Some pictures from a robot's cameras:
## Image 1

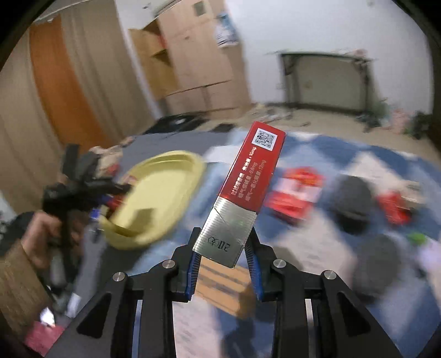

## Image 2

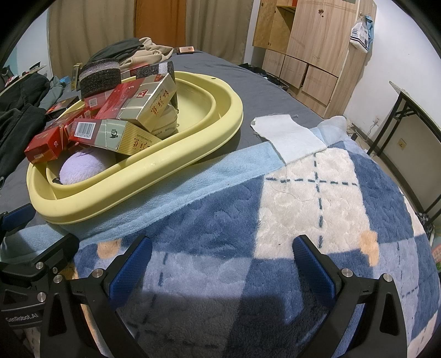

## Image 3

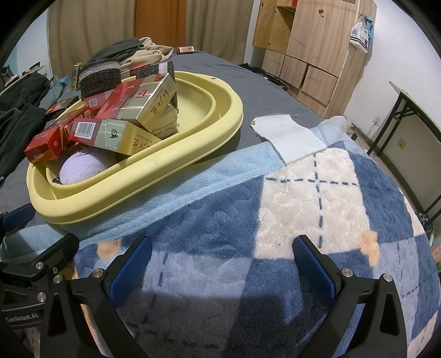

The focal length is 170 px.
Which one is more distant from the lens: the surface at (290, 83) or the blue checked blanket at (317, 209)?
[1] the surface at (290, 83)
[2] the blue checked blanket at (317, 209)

1

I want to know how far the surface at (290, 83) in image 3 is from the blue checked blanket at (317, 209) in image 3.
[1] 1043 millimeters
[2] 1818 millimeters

2

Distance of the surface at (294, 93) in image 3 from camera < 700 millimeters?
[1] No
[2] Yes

1

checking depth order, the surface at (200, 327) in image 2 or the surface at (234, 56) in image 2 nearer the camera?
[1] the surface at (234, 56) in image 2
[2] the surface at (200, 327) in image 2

2

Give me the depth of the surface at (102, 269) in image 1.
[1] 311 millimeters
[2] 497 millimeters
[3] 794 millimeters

1

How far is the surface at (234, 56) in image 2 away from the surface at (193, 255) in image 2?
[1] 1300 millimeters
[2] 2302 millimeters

2

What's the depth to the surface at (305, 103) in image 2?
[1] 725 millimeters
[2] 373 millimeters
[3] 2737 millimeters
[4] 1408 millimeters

4

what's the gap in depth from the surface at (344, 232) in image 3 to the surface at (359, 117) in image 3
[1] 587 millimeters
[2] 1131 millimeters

2

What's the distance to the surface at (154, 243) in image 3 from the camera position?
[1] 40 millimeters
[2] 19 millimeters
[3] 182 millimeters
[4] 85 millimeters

4

